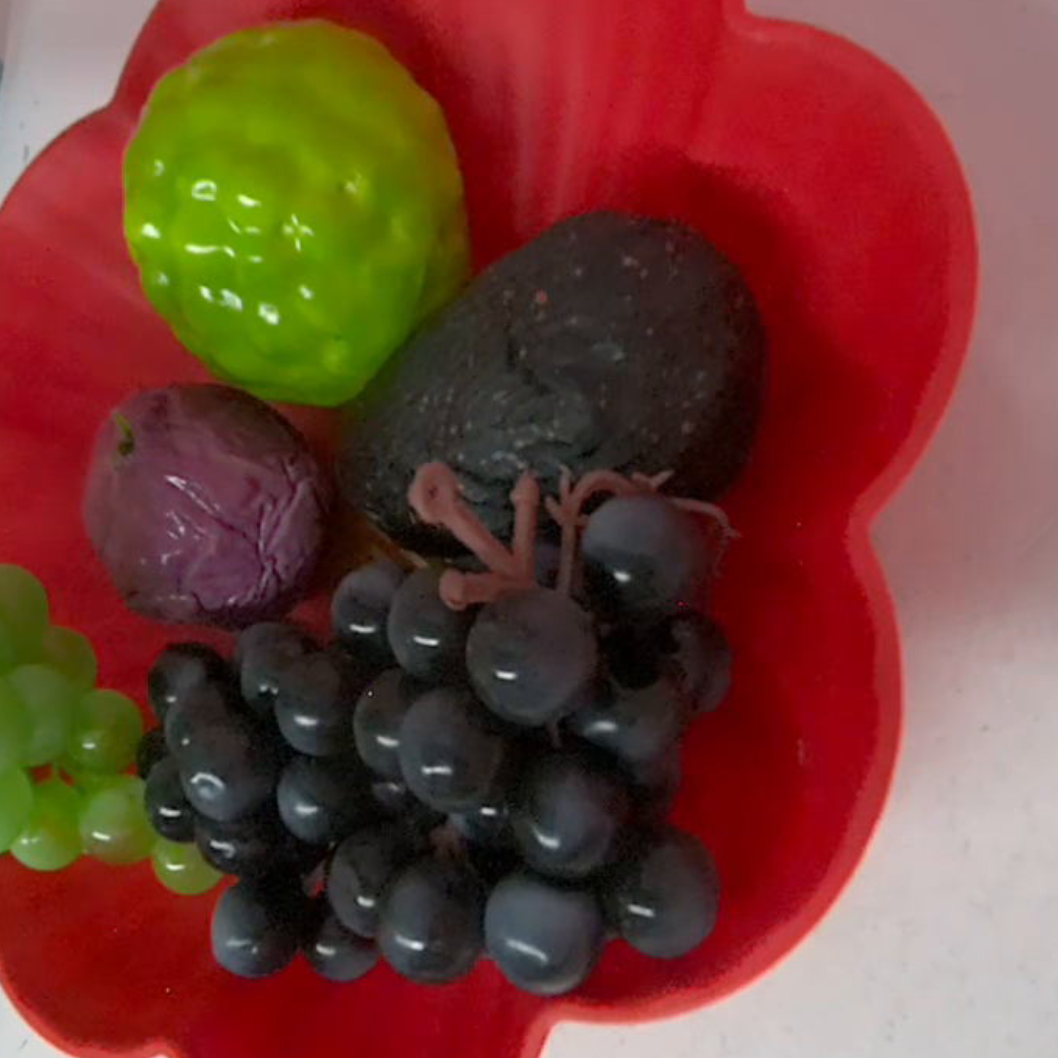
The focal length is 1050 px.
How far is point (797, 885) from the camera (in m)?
0.158
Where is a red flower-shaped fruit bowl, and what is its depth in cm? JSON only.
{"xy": [846, 315], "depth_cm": 18.3}
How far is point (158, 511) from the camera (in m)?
0.235
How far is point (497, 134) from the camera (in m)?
0.247
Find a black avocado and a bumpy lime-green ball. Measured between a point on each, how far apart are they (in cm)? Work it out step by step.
Black avocado: at (558, 359), depth ≈ 19.0 cm
Bumpy lime-green ball: at (295, 204), depth ≈ 21.3 cm
Gap across the image ≈ 6.2 cm
Depth gap = 21.3 - 19.0 = 2.3 cm
Straight-line distance = √(gap across the image² + depth gap²) = √(6.2² + 2.3²) = 6.6 cm
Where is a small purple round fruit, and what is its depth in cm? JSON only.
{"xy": [208, 505], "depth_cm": 23.4}
